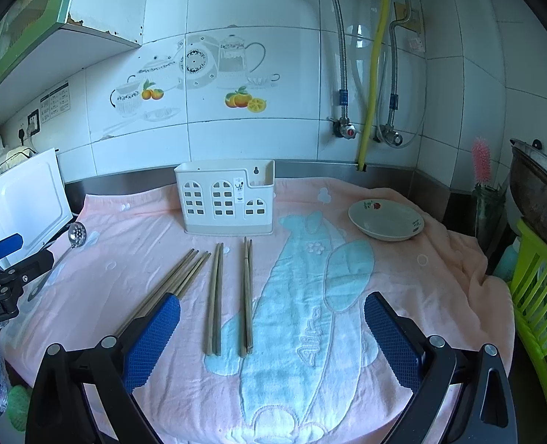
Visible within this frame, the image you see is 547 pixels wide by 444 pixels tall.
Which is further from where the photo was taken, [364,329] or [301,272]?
[301,272]

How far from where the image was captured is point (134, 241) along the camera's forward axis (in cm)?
43.5

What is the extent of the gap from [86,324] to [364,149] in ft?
2.32

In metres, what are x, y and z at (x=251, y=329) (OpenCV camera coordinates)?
(-0.027, 0.135, 0.263)

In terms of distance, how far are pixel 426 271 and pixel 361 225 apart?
0.605 ft

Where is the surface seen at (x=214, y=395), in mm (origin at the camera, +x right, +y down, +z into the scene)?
(-64, 186, 186)

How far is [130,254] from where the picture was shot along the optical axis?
395 millimetres

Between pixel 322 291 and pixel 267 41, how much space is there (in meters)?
0.56

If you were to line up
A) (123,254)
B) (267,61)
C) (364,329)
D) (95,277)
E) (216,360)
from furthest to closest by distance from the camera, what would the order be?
(267,61), (123,254), (95,277), (364,329), (216,360)

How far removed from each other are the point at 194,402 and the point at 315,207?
502 mm

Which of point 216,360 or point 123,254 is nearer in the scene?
point 216,360

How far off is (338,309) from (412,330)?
0.813 feet

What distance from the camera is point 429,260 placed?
0.36m

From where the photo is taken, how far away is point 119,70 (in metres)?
0.40

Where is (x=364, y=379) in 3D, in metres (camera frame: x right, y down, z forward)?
(0.106, 0.180, 0.199)

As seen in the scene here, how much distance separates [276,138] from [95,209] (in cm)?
57.3

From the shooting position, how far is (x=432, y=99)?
0.46m

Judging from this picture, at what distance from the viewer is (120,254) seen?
393mm

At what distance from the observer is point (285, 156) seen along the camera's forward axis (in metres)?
0.57

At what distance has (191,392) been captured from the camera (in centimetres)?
18.4

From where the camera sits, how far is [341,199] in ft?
1.88

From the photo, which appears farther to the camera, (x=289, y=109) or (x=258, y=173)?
(x=289, y=109)

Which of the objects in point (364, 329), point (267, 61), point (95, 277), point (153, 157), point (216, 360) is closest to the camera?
point (216, 360)
